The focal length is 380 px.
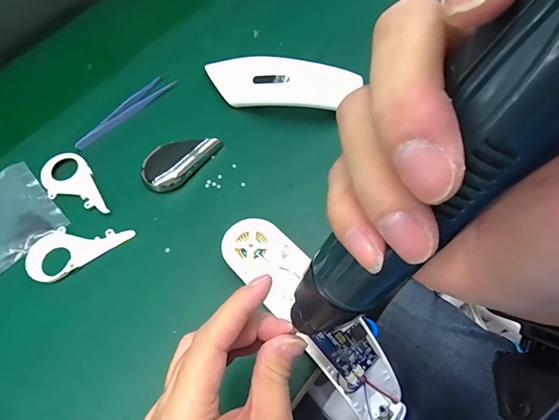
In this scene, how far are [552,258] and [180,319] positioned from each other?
276mm

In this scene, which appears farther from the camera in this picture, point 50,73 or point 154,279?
point 50,73

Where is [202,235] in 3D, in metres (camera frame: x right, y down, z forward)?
(-0.072, 0.024, 0.358)

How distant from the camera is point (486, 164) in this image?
98 millimetres

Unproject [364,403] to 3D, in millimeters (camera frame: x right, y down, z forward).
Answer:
(67, 152, 303)

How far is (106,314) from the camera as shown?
0.330 metres

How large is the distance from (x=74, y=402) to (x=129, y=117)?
0.925ft

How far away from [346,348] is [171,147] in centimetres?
25.3

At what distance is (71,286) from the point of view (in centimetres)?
34.1

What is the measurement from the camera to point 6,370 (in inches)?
12.35

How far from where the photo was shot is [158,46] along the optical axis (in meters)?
0.480

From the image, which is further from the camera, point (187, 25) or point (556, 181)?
point (187, 25)

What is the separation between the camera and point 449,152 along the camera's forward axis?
0.087m

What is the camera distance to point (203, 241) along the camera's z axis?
0.355 m

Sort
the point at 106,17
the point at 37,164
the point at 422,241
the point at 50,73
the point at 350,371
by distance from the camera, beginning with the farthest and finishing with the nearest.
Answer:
the point at 106,17 > the point at 50,73 > the point at 37,164 > the point at 350,371 > the point at 422,241

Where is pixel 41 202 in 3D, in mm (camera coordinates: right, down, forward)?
(-235, -7, 381)

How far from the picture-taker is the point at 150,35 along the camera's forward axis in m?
0.493

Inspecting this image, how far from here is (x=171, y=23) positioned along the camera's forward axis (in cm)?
49.9

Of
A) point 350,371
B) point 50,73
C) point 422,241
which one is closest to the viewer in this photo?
point 422,241

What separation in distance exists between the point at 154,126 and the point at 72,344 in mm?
229

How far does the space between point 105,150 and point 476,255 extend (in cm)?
37.8

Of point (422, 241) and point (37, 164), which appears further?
point (37, 164)
